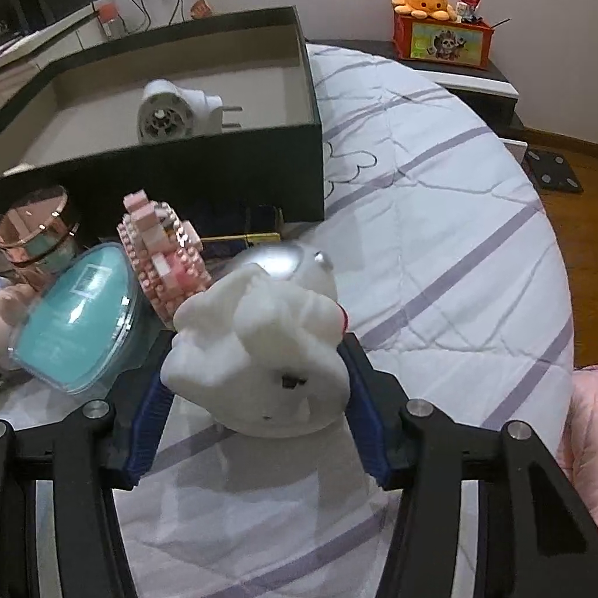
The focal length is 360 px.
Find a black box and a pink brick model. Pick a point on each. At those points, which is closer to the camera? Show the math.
Black box: pixel (58, 123), depth ≈ 32.0 cm
Pink brick model: pixel (162, 247), depth ≈ 12.0 cm
Depths: 12.0 < 32.0
Closer to the camera: pink brick model
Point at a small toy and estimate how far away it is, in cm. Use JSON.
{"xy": [425, 0], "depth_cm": 81.3}
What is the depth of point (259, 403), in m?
0.091
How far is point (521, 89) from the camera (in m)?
1.088
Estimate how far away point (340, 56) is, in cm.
30.3
